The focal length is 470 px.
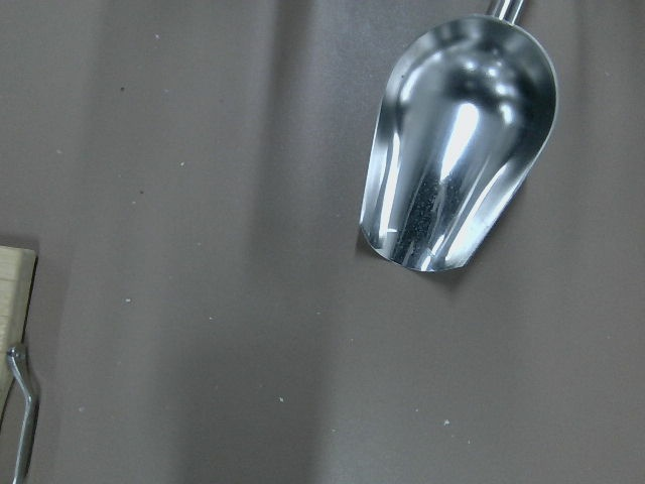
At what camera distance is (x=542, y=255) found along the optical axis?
0.971ft

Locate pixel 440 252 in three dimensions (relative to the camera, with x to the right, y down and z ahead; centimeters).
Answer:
(7.2, 0.7, 28.6)

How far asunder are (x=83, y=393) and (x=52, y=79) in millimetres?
215

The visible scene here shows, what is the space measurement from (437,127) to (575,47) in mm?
118

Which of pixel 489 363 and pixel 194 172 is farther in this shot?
pixel 194 172

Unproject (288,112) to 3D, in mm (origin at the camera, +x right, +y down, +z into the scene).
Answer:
(-24, -86, 313)

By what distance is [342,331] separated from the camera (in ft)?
0.98

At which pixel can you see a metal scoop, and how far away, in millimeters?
(459, 141), 280 millimeters

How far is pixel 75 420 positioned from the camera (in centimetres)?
30.0

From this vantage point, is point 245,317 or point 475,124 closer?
point 475,124

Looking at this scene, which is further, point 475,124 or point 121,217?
point 121,217

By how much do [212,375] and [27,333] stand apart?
12.7 centimetres

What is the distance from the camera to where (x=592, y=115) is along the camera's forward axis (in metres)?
0.30

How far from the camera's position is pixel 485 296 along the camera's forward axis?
295 mm

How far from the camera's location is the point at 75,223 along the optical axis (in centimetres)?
31.3

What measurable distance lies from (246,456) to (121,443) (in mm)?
81

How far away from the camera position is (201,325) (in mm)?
302

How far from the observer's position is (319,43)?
12.45 inches
